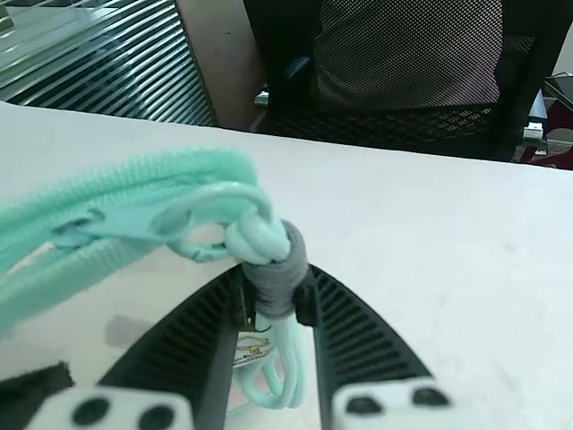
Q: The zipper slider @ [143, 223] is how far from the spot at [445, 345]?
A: approx. 9.2 inches
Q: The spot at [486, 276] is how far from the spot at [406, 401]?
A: approx. 10.5 inches
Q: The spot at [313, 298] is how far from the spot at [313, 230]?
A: approx. 9.4 inches
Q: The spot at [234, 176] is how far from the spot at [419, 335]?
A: approx. 8.5 inches
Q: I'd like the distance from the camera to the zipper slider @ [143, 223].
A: approx. 3.9 inches
